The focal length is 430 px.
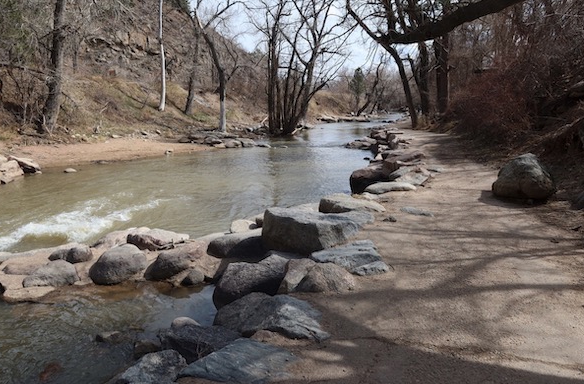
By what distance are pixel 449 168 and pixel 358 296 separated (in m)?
6.56

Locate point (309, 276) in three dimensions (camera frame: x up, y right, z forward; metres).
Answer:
(-0.73, 0.15, 3.70)

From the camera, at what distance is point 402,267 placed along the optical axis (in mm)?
3983

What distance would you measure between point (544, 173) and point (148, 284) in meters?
5.33

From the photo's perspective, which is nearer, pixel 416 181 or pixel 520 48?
pixel 416 181

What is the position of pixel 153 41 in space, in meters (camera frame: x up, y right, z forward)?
(12.01, -11.06, 34.21)

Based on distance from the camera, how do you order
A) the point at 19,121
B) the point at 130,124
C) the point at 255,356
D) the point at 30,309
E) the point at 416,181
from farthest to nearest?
the point at 130,124, the point at 19,121, the point at 416,181, the point at 30,309, the point at 255,356

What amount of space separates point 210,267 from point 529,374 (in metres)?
3.67

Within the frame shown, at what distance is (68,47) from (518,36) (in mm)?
22314

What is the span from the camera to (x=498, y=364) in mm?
2476

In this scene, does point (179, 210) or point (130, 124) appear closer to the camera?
point (179, 210)

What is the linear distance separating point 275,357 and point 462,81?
22.5m

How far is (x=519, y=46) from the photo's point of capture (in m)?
10.1

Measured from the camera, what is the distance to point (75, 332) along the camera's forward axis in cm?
396

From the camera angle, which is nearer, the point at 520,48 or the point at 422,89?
the point at 520,48

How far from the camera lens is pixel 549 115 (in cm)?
932

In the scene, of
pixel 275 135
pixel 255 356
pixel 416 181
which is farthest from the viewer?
pixel 275 135

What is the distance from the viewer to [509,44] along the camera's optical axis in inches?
427

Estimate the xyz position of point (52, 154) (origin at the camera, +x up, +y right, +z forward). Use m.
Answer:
(1.21, -7.75, 13.83)

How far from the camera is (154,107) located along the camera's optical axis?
967 inches

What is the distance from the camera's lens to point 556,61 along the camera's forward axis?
9.34 meters

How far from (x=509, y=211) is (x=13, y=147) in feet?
46.6

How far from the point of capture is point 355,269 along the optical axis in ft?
12.9
